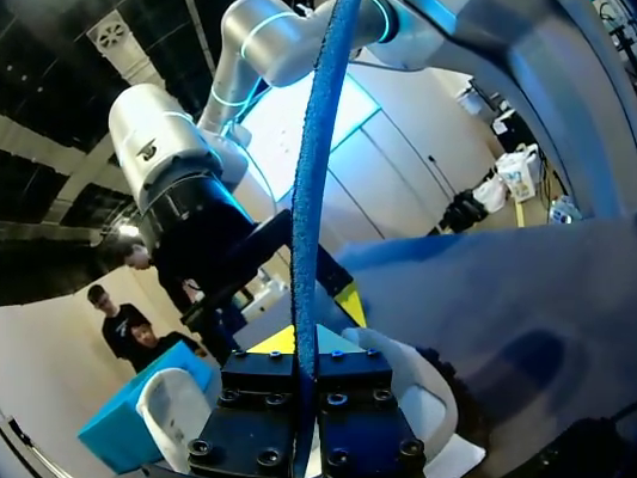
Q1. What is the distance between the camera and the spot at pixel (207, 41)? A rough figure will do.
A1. 3.3m

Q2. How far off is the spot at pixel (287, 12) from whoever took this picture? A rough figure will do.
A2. 0.3m

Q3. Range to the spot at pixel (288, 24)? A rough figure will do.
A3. 0.3m

